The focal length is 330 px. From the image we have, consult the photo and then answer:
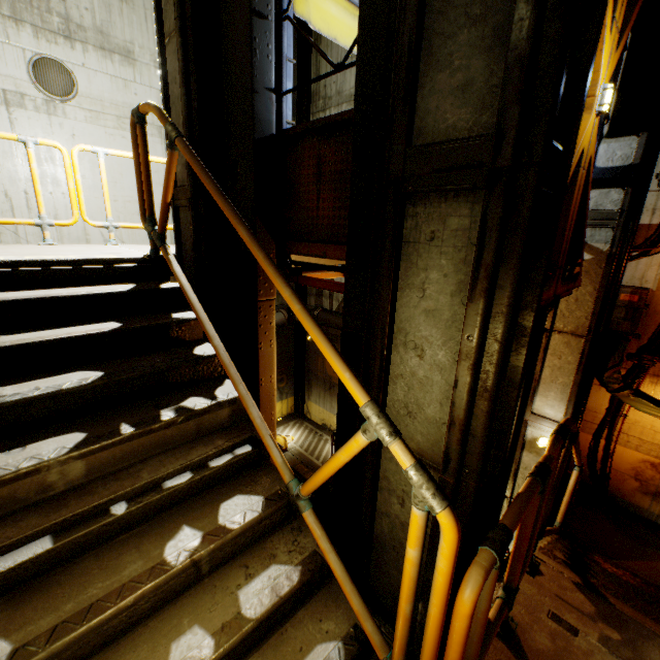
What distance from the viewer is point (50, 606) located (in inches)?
61.9

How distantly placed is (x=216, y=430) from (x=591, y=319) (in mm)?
4859

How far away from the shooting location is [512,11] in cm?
126

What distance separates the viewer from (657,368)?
19.6 ft

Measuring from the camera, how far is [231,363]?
102 inches

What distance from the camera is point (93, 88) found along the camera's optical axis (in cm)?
745

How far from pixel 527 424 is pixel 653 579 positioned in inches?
127

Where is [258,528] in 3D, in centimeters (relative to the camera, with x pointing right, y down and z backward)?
(-47, 129, -215)

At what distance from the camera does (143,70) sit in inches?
315

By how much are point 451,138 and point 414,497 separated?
63.0 inches

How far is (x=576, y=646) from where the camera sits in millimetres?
2326

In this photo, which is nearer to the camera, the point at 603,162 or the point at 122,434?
the point at 122,434

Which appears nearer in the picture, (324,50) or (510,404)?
(510,404)

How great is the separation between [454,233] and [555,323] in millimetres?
4211

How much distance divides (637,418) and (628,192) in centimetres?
467

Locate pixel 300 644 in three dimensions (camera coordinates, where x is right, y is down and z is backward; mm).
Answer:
(-167, 1781, -1872)

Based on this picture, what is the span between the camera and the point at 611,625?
2.46 meters

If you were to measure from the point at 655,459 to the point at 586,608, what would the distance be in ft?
18.1

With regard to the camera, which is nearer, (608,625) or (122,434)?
(122,434)

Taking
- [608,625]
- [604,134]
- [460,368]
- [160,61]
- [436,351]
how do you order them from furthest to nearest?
[604,134]
[160,61]
[608,625]
[436,351]
[460,368]

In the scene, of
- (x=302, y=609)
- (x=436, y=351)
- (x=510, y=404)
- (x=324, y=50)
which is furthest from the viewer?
(x=324, y=50)

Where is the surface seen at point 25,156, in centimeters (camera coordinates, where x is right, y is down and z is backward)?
(-642, -366, -695)

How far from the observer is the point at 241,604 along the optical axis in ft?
6.02
